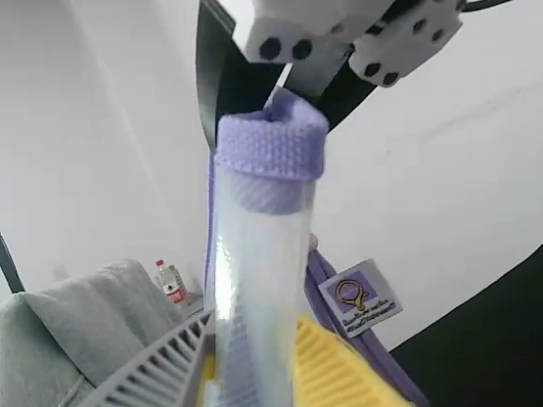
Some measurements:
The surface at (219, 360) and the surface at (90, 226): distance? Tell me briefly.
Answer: They're about 1.640 meters apart.
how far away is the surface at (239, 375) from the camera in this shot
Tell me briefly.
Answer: Looks like 0.130 meters.
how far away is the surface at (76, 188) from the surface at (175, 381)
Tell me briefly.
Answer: My estimate is 1.661 meters.
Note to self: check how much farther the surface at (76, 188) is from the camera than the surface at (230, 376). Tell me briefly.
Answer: 1.485 meters more distance.
